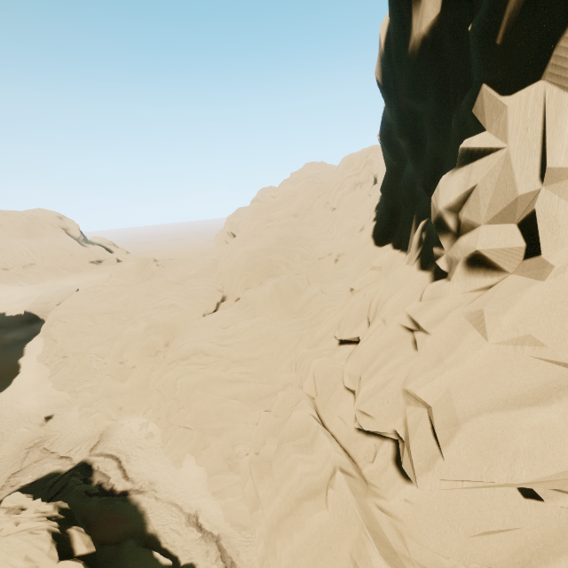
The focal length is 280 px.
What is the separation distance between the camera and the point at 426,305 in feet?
21.5

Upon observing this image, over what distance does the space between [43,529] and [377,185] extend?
2868 cm

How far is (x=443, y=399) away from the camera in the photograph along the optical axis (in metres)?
4.78

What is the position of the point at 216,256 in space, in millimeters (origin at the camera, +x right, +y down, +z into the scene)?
(-11355, -4527, 47500)

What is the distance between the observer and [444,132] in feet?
21.5

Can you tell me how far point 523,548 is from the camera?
4984 millimetres

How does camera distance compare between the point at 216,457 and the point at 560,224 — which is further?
the point at 216,457

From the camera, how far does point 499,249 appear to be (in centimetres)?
509

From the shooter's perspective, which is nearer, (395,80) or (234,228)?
(395,80)

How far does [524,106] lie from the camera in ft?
13.8

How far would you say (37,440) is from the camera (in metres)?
31.5

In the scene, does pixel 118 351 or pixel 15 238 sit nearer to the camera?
pixel 118 351

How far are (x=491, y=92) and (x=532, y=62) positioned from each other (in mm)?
546

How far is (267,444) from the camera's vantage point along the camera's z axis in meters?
8.90

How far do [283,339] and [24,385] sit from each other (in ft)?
140

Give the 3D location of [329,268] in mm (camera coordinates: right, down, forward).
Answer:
(5844, -1986, 36312)

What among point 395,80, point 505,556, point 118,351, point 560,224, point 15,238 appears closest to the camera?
point 560,224

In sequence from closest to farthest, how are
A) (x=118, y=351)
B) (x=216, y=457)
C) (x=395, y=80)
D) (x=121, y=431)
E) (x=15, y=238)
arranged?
(x=395, y=80) < (x=216, y=457) < (x=121, y=431) < (x=118, y=351) < (x=15, y=238)

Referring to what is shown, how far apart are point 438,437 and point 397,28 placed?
8531 mm

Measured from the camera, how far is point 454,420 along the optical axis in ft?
14.1

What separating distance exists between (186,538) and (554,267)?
2733 cm

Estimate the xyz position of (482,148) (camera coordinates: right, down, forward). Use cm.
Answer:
(336, -230, 482)

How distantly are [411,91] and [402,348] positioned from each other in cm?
635
